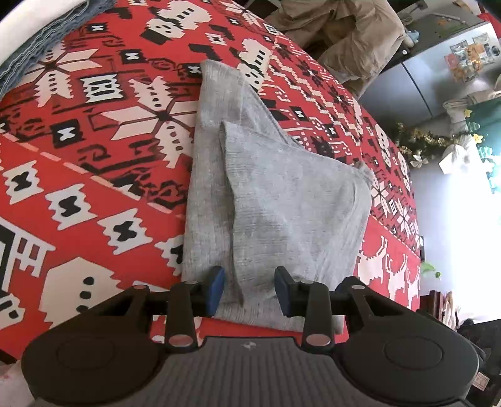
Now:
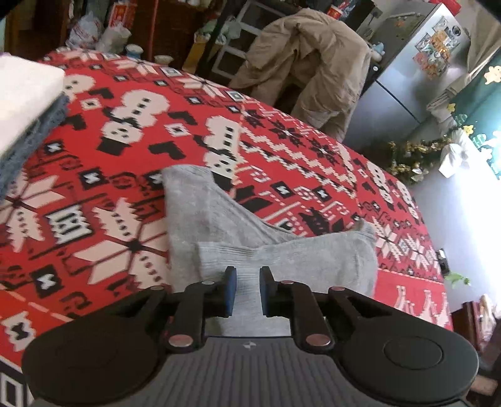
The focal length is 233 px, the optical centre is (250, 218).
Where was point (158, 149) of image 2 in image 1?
[197, 48]
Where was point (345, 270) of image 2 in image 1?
[344, 191]
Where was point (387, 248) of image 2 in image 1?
[379, 200]
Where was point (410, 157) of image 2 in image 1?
[414, 143]
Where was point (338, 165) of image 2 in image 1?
[350, 115]
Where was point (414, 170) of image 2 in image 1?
[415, 155]
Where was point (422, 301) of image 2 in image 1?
[400, 263]
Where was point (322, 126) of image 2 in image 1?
hidden
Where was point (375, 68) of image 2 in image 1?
[404, 52]
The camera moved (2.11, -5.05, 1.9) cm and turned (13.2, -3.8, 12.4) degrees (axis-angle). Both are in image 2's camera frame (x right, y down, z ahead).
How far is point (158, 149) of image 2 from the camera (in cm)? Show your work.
In image 1: (197, 48)
Lens distortion: too large to triangulate
Depth by eye: about 23.7 cm
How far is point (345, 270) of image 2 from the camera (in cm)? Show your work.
In image 1: (344, 191)
Lens distortion: too large to triangulate
Depth by eye: about 23.0 cm
